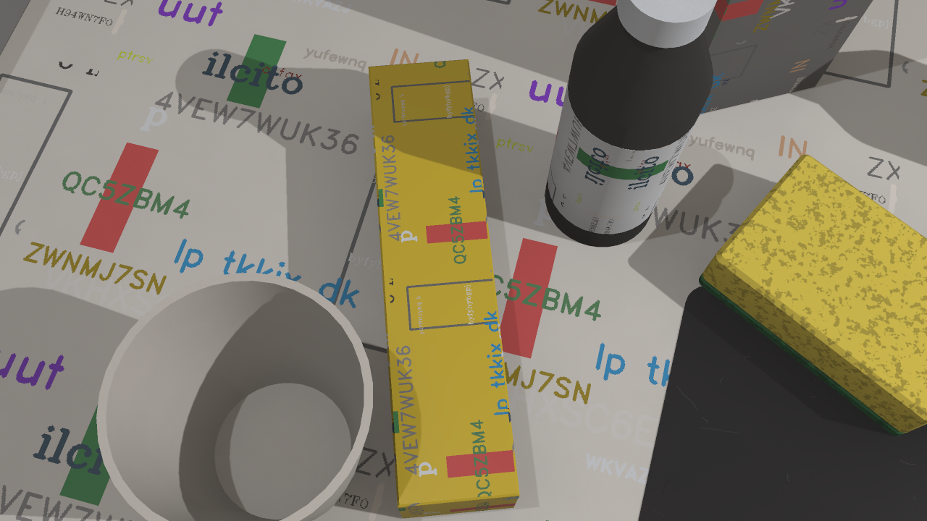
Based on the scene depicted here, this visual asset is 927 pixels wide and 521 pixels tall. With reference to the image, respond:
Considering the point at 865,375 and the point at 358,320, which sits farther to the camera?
the point at 358,320

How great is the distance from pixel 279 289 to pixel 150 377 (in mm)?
57

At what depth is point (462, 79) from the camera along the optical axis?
399mm

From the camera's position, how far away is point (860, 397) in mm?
374

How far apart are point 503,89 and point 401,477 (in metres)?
0.204

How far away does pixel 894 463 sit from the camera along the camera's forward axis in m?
0.375

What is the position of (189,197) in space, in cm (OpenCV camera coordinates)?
(-12.8, -3.0, 41.8)

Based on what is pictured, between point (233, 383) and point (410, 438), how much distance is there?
8.0 centimetres

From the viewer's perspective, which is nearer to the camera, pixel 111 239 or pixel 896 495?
pixel 896 495

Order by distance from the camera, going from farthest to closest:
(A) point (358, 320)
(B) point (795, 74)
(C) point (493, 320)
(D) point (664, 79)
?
(B) point (795, 74)
(A) point (358, 320)
(C) point (493, 320)
(D) point (664, 79)

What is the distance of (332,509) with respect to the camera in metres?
0.365

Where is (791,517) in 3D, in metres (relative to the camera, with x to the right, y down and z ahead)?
(0.135, 0.105, 0.366)

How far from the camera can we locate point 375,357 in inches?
15.35

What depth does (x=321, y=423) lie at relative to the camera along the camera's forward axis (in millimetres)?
375

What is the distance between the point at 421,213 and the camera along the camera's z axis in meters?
0.374

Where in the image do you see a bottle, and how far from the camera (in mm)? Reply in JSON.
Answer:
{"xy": [627, 116], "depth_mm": 311}

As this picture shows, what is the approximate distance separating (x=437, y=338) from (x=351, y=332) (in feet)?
0.200

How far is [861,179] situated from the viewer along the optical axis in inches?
16.77
